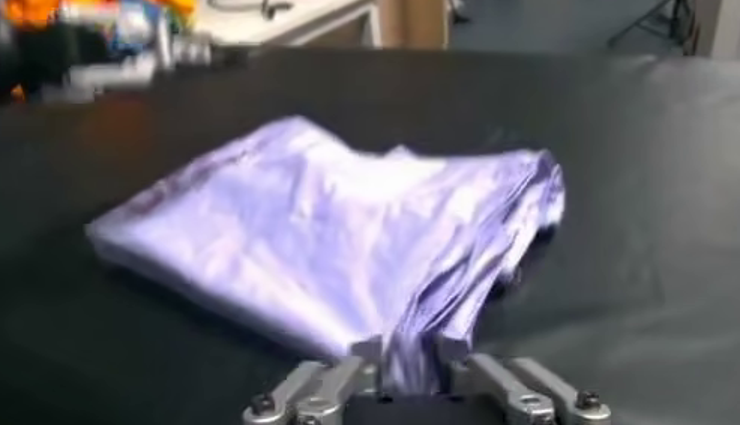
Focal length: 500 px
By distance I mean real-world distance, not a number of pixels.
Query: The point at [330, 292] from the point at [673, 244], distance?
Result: roughly 198 mm
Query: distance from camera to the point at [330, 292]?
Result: roughly 244 mm
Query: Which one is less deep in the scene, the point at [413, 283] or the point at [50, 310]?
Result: the point at [413, 283]
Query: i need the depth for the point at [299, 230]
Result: roughly 284 mm
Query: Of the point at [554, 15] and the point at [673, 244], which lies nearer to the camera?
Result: the point at [673, 244]
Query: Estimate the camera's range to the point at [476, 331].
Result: roughly 248 mm
